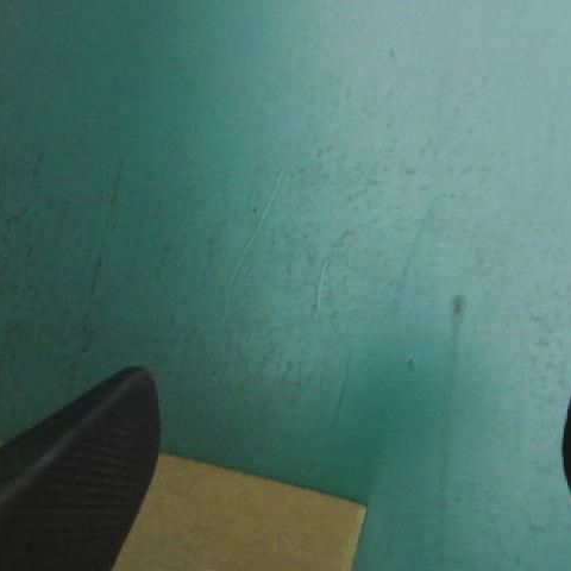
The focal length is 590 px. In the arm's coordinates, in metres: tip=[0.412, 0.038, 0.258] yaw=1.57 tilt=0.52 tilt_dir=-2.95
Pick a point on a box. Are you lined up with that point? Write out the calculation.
Box: pixel (240, 518)
Spot straight below the gripper: (393, 372)
Offset right in the image ≈ -0.075 m
Offset up in the image ≈ -0.072 m
Image right, in the arm's axes = (cos(yaw), sin(yaw)) = (cos(1.57), sin(1.57)) = (0.001, 1.000)
Image up, in the arm's axes = (-sin(yaw), cos(yaw)) = (-1.000, 0.001)
Move = offset right × image right + offset up × image up = -0.075 × (0.001, 1.000) + (-0.072) × (-1.000, 0.001) = (0.072, -0.075) m
Goal = tip + move = (0.412, 0.038) + (0.072, -0.075) = (0.484, -0.037) m
Distance to move = √(0.072² + (-0.075)²) = 0.104 m
Lined up (within 0.02 m)? 0.104 ≥ 0.02, so no
